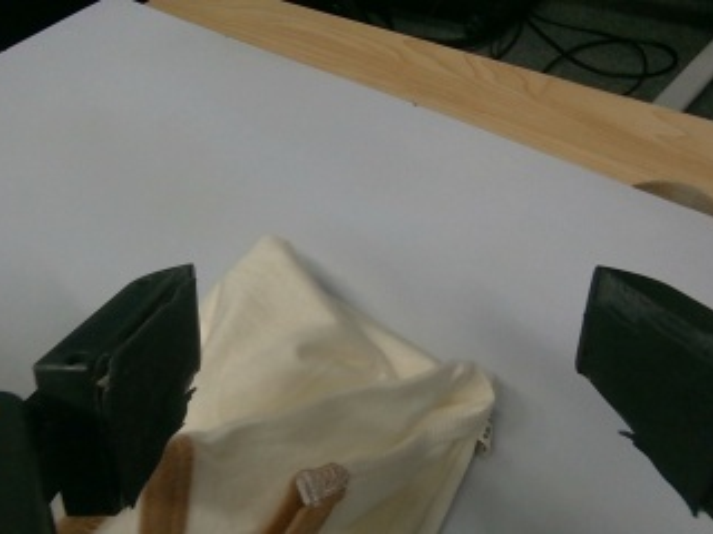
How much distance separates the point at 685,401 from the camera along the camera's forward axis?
0.07 metres

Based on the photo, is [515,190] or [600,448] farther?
[515,190]

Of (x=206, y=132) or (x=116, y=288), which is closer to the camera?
(x=116, y=288)

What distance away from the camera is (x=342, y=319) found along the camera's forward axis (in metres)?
0.20

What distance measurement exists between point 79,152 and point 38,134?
0.05 meters

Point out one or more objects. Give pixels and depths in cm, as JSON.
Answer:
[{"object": "bag", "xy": [337, 377], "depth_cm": 18.9}]

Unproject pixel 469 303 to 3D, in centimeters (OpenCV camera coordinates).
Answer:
(4.8, 1.6, 21.1)

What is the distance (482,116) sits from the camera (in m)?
0.33

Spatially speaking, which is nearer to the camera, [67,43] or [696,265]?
[696,265]

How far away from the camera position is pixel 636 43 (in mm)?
1426

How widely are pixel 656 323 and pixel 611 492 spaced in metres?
0.11

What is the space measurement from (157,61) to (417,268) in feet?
1.01

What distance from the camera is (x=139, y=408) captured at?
0.07 metres

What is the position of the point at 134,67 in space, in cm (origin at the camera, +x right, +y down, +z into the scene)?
(-18.3, -16.5, 39.1)

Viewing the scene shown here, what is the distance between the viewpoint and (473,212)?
24.3 centimetres

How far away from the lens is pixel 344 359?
193mm

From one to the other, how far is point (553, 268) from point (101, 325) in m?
0.19

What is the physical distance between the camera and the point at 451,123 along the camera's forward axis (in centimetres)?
29.1
